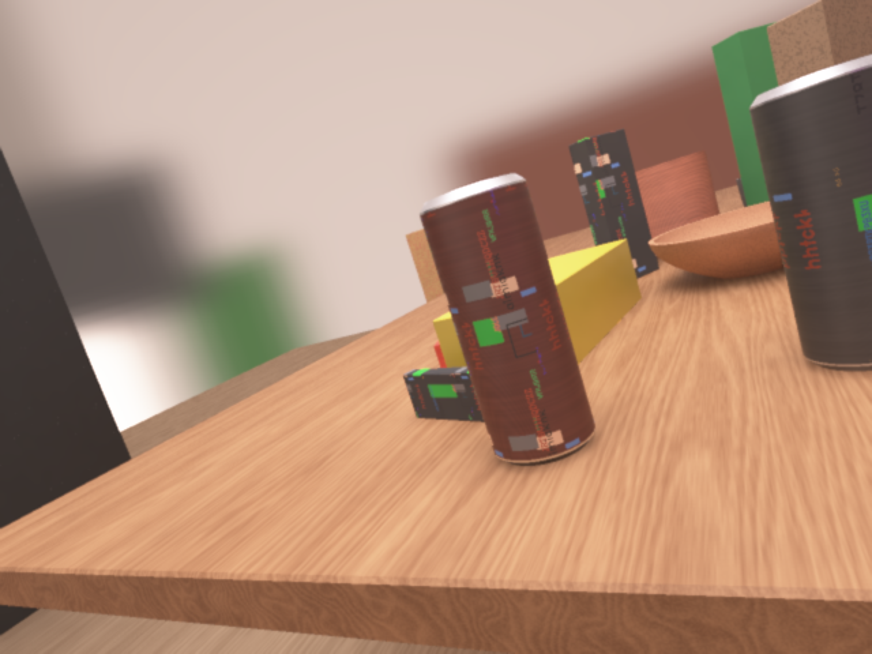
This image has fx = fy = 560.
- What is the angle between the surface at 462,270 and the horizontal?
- 90 degrees.
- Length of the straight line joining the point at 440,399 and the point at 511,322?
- 0.13 meters.
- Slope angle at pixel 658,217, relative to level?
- 90 degrees.
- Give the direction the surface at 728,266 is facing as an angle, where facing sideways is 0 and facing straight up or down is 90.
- 54 degrees.
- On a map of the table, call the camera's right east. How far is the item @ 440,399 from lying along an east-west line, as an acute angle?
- 48 degrees.
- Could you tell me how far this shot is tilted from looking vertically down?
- 81 degrees.
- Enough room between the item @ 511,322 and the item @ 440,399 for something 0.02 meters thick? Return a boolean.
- True
